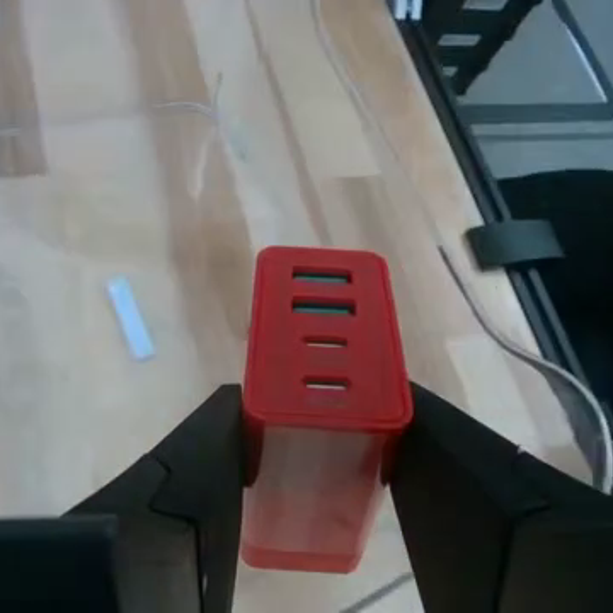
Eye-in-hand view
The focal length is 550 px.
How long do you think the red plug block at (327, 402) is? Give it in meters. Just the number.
0.068
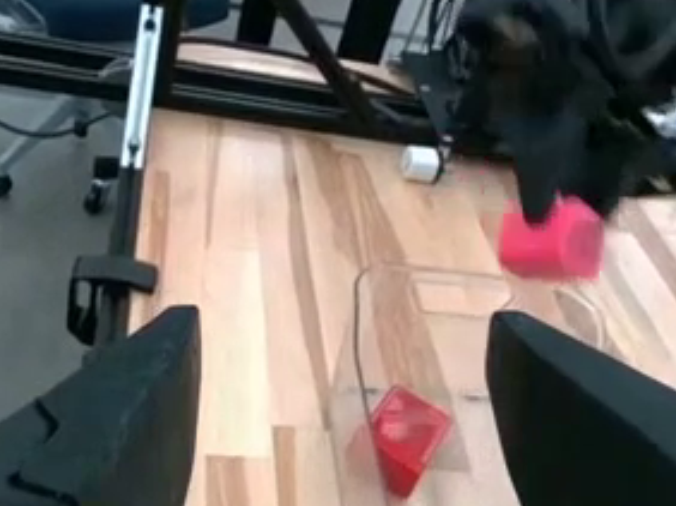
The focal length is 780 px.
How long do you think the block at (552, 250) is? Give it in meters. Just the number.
0.052
